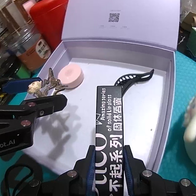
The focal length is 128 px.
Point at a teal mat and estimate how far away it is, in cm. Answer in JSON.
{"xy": [189, 81], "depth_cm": 20.4}
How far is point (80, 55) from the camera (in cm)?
25.6
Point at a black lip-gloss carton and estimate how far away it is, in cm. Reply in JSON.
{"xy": [110, 131], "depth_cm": 11.3}
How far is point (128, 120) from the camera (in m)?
0.20
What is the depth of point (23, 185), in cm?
18.7
